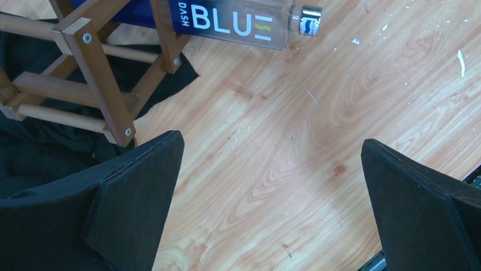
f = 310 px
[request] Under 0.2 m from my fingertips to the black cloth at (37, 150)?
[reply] no
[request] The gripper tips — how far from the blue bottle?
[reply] 0.221 m
